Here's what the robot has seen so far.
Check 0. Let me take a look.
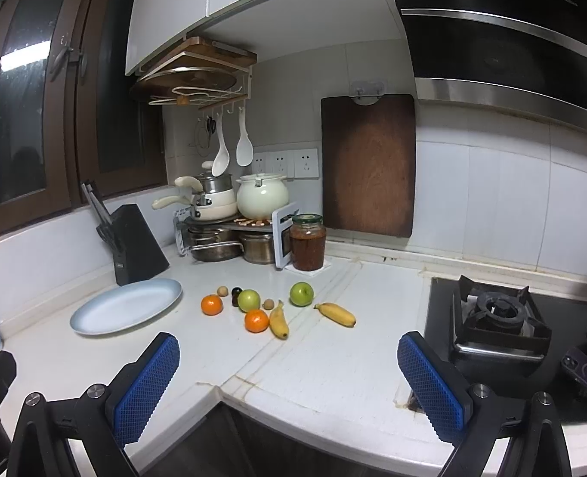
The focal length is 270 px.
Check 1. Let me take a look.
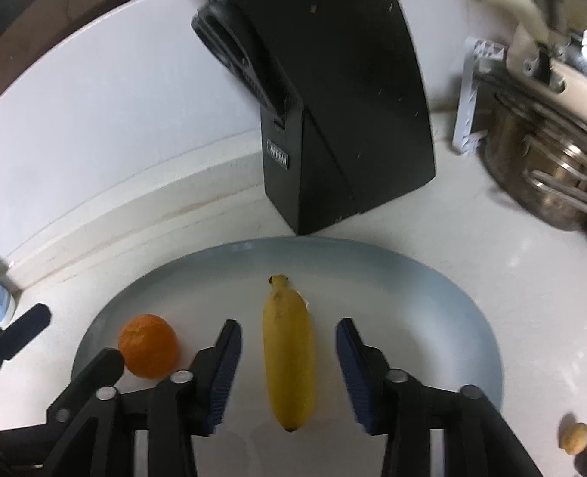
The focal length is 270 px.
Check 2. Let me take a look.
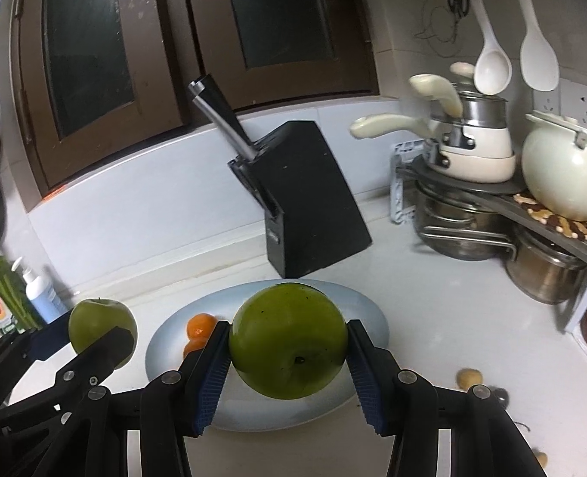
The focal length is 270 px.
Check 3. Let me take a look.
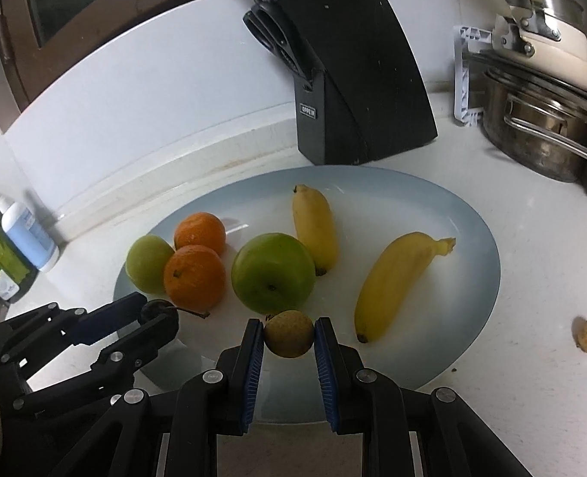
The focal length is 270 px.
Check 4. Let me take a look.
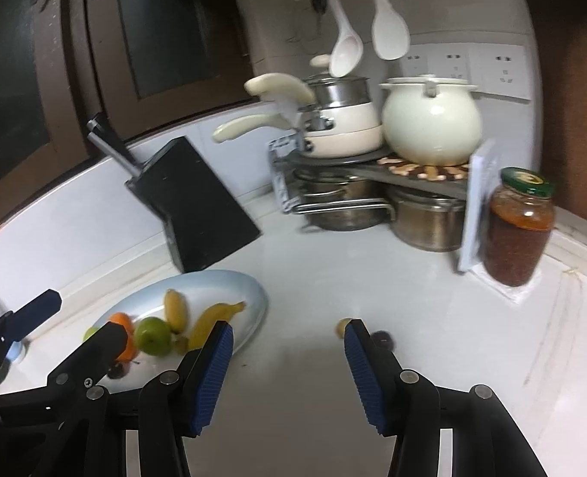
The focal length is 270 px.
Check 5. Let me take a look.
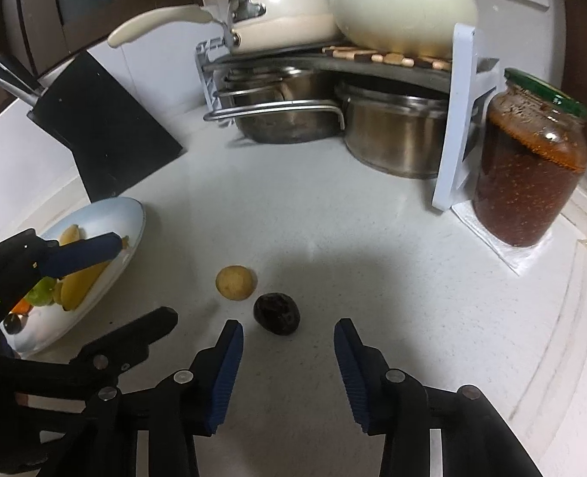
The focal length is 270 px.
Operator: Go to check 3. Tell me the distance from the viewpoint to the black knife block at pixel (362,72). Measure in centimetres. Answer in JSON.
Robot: {"result_cm": 21.8}
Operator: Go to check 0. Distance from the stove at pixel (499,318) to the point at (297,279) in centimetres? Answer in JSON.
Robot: {"result_cm": 49.4}
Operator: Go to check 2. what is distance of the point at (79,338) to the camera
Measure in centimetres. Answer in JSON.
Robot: {"result_cm": 10.8}
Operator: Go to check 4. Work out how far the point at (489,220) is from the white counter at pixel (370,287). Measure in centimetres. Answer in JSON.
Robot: {"result_cm": 19.2}
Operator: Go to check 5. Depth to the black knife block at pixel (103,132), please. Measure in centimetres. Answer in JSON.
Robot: {"result_cm": 27.7}
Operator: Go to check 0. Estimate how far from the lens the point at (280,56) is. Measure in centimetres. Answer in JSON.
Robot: {"result_cm": 72.1}
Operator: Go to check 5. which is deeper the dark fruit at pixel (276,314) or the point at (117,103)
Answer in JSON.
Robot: {"result": "point at (117,103)"}
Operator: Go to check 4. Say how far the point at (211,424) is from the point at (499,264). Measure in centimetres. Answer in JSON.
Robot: {"result_cm": 39.7}
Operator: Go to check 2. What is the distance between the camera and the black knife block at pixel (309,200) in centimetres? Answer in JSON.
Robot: {"result_cm": 36.8}
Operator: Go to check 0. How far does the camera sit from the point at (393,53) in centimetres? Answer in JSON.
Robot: {"result_cm": 56.9}
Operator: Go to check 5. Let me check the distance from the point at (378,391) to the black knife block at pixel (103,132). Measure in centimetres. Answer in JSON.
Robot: {"result_cm": 40.5}
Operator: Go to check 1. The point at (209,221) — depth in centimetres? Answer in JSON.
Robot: {"result_cm": 27.5}
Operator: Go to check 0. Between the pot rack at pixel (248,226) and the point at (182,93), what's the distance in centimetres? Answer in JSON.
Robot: {"result_cm": 43.1}
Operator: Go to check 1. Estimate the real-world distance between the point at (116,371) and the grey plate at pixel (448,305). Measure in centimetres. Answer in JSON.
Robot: {"result_cm": 19.9}
